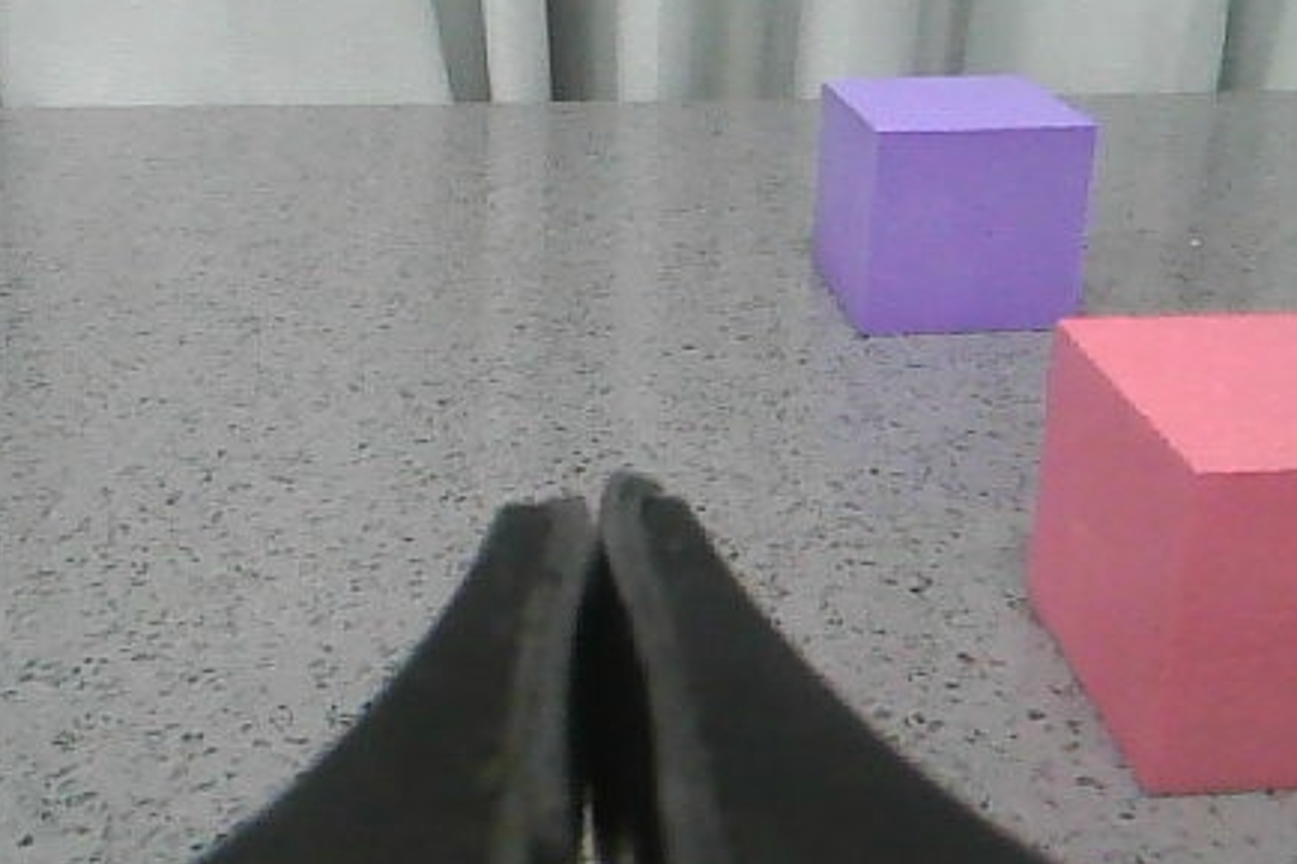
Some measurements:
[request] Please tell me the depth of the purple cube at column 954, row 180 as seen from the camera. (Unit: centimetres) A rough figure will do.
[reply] Approx. 40 centimetres.
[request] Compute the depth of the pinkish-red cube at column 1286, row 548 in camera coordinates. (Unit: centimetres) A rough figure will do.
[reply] Approx. 22 centimetres.
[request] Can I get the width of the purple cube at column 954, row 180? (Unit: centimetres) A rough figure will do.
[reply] Approx. 8 centimetres.
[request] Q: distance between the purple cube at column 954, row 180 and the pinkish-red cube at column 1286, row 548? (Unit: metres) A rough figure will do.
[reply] Approx. 0.18 metres.
